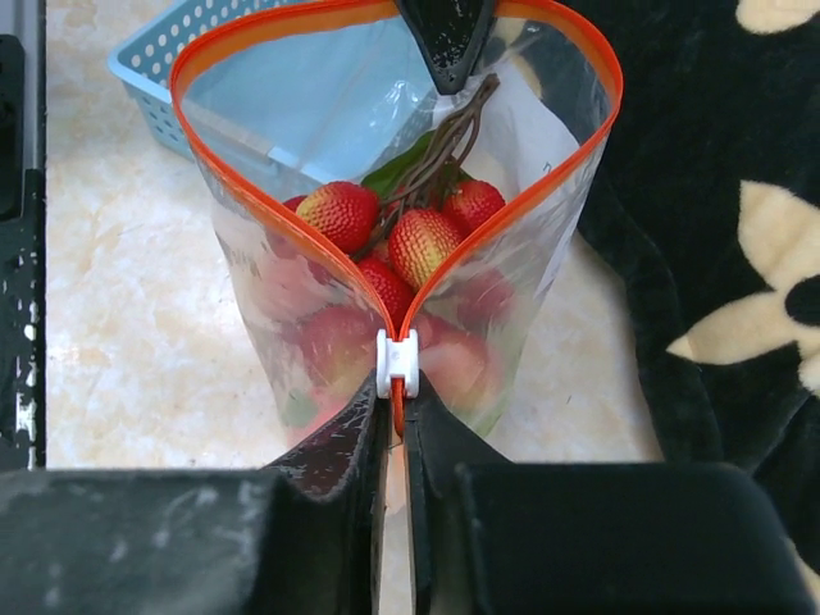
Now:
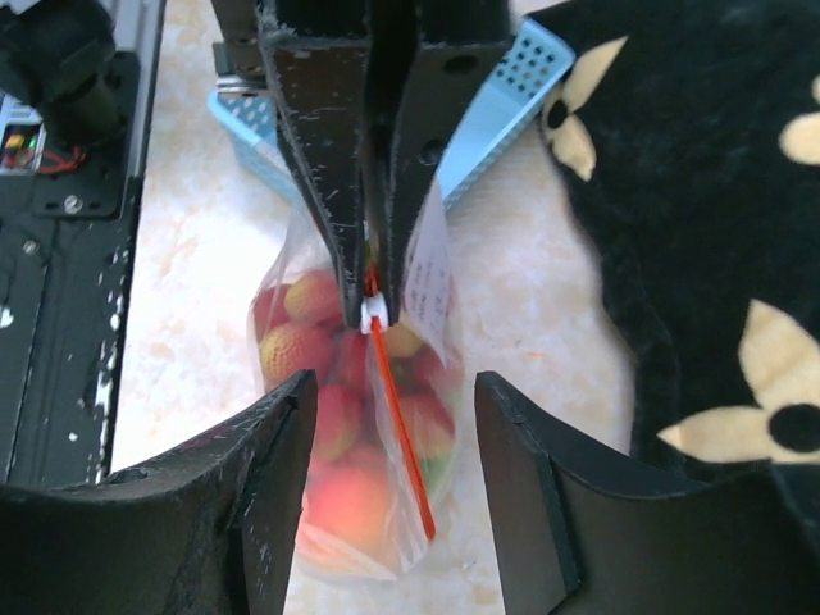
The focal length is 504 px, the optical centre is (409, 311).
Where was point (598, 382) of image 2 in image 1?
[588, 316]
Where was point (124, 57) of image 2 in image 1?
[3, 40]
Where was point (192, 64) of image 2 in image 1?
[87, 46]
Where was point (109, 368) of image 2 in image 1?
[29, 386]
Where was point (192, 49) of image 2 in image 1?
[85, 30]
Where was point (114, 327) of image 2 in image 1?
[30, 338]
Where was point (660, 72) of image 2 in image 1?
out of view
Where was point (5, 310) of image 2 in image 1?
out of view
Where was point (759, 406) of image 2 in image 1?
[771, 289]
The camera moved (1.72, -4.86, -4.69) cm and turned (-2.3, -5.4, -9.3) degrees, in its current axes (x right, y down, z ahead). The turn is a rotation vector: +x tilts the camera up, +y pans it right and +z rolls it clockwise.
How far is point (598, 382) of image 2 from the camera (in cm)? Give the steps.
In image 1: (588, 316)
Lens distortion: small
Without the rotation = (588, 316) rotated by (2.3, 5.4, 9.3) degrees = (641, 330)
Disparity in y = 330 - 382 = -52 px
Pixels from centre = 330 - 311 = 19 px
Depth = (focal length * move down - pixels from centre * move ahead) / disparity = (504 * (-4.86) - 19 * (-4.69)) / (-52) = (-2449.44 - (-89.11)) / (-52) = -2360.33 / (-52) = 45.4 cm
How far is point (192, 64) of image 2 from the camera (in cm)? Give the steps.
In image 1: (87, 46)
Lens distortion: small
Without the rotation = (87, 46) rotated by (2.3, 5.4, 9.3) degrees = (190, -10)
Disparity in y = -10 - 64 = -74 px
Pixels from centre = -10 - 311 = -321 px
Depth = (focal length * move down - pixels from centre * move ahead) / disparity = (504 * (-4.86) - (-321) * (-4.69)) / (-74) = (-2449.44 - 1505.49) / (-74) = -3954.93 / (-74) = 53.4 cm
